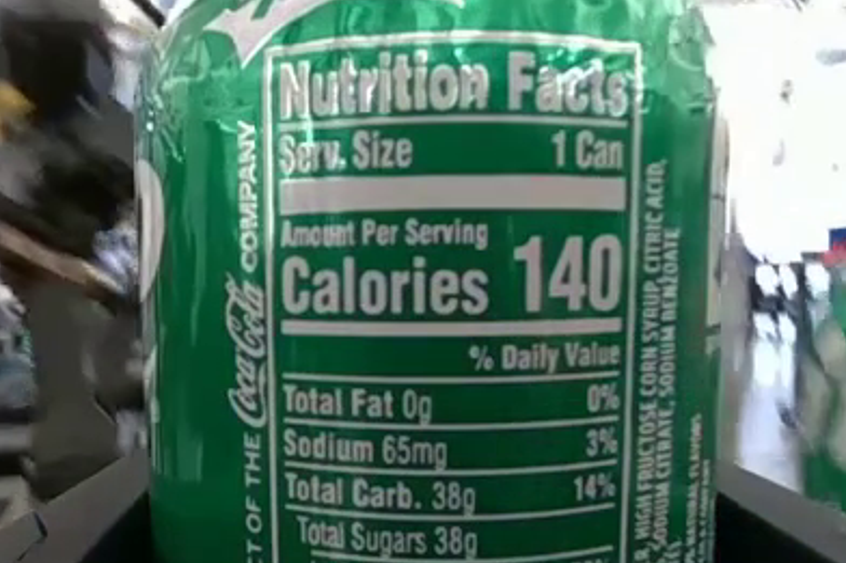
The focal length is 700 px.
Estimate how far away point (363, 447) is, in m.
0.061
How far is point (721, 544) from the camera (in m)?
0.079
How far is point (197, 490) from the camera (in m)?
0.069
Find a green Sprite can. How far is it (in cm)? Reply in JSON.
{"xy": [432, 158], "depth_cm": 5.9}
